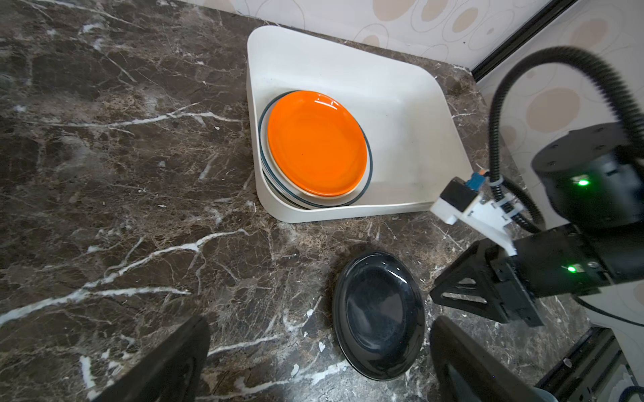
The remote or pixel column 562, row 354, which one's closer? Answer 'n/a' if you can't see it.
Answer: n/a
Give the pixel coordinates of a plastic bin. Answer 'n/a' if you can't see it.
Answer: column 348, row 69
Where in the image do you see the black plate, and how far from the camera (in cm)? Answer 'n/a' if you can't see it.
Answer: column 380, row 317, 32.1 centimetres
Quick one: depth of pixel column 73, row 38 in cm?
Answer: about 28.0 centimetres
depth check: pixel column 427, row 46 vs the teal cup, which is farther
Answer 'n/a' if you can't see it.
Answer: n/a
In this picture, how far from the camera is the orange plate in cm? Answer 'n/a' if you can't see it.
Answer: about 31.9 centimetres
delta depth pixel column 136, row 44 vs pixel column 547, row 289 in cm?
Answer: about 9.1 centimetres
